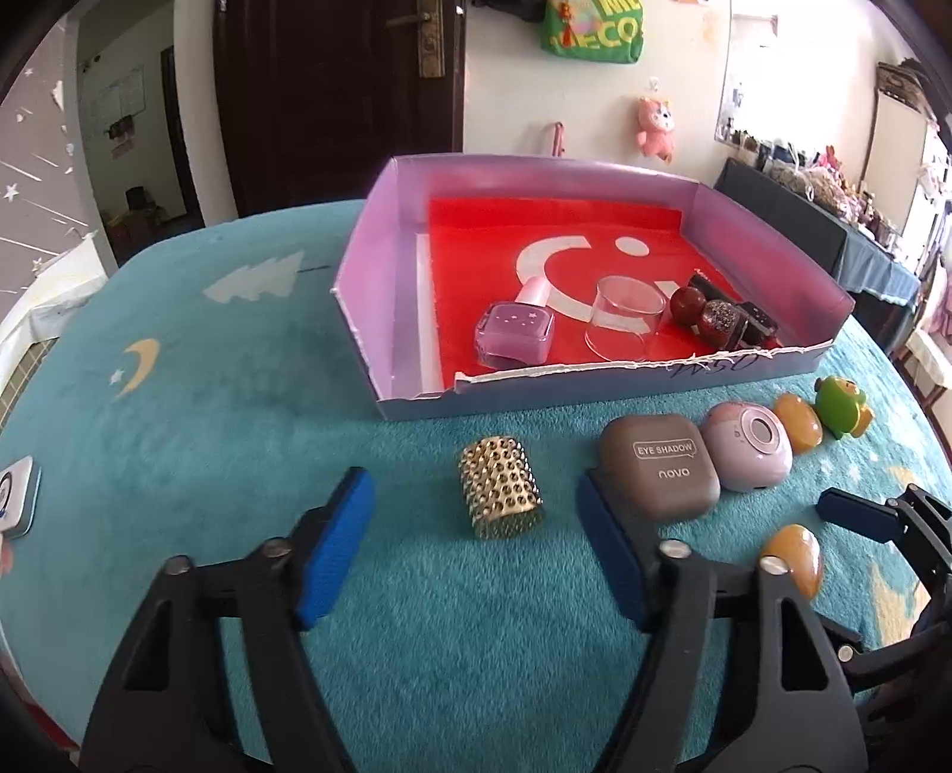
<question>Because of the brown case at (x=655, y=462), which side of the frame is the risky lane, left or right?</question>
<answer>Right</answer>
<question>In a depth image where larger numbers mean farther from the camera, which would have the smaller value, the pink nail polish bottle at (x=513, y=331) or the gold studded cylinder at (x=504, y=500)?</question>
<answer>The gold studded cylinder</answer>
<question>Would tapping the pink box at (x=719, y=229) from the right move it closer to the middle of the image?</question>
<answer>Yes</answer>
